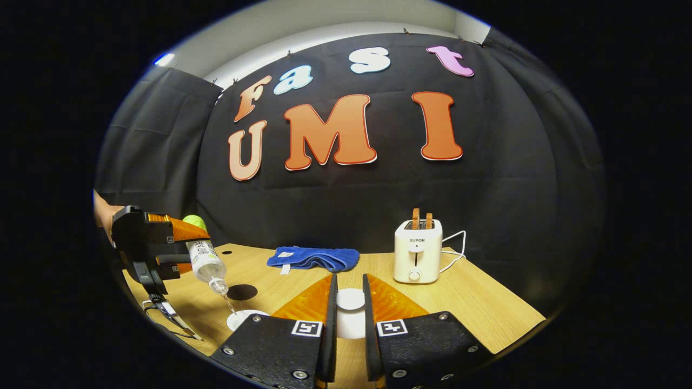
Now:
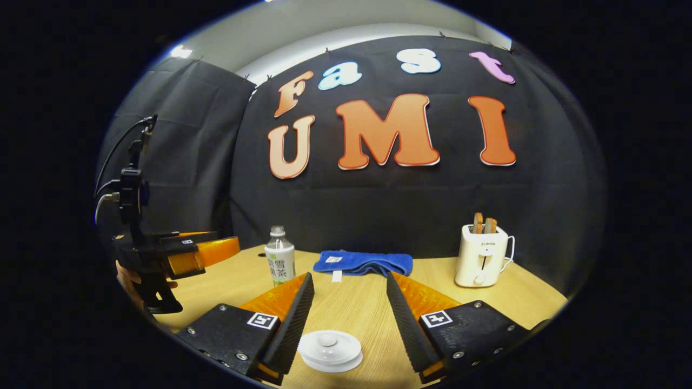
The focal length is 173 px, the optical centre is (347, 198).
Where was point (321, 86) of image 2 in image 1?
[276, 91]
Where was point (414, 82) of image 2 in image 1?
[360, 82]
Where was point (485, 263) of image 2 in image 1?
[417, 260]
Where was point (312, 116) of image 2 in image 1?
[265, 121]
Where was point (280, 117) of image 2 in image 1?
[239, 122]
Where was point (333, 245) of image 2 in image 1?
[287, 241]
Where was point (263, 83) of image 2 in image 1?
[229, 87]
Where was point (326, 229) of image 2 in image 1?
[278, 227]
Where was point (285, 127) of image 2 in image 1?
[242, 132]
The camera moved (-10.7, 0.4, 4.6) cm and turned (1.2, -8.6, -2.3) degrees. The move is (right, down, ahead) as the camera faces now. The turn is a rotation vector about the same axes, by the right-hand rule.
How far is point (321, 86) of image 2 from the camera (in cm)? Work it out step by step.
In image 1: (276, 91)
Lens distortion: too large to triangulate
Estimated depth: about 69.8 cm
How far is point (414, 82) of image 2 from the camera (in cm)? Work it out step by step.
In image 1: (360, 82)
Lens distortion: too large to triangulate
Estimated depth: about 49.3 cm
